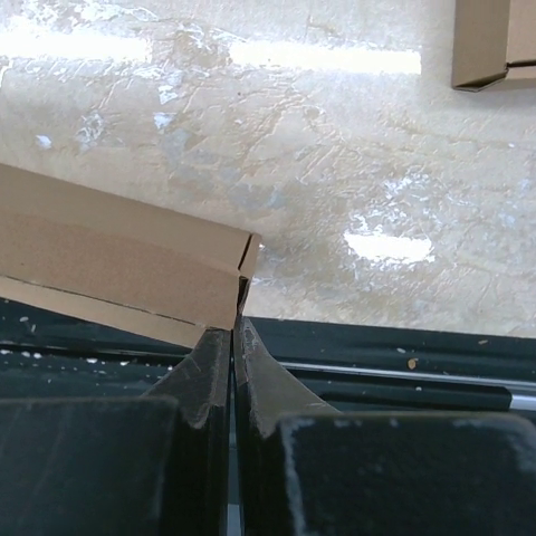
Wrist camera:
**What's the distance between the gripper's fingertips and the box at column 511, row 44? (in cm)**
16.8

